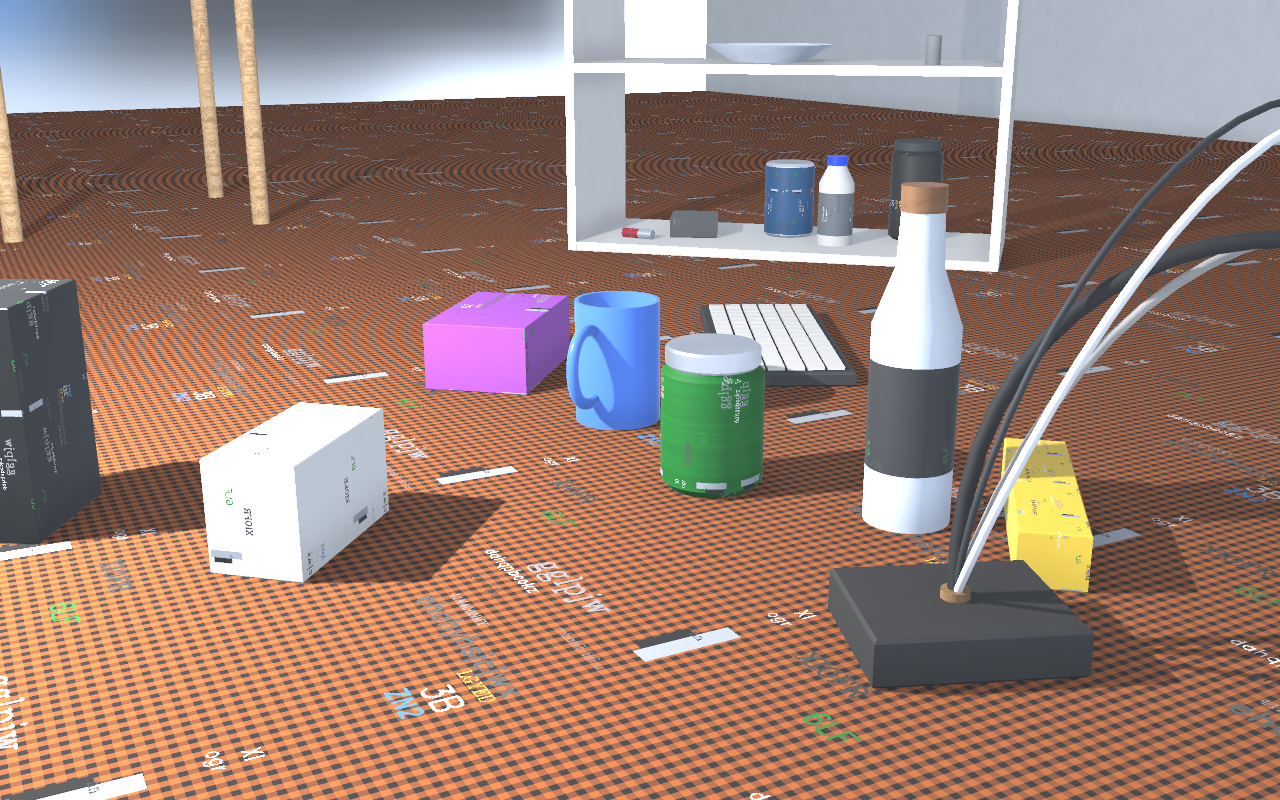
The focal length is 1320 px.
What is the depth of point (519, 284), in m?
1.711
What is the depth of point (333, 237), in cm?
207.4
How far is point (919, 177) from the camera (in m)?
1.918
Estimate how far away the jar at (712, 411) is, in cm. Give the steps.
Real size ~ 12.0 cm
Edges: (712, 333), (712, 497)
Size in pixels = 497 - 333 = 164 px
Distance from the camera = focal length * real size / size in pixels = 1320 * 12.0 / 164 = 96.6 cm
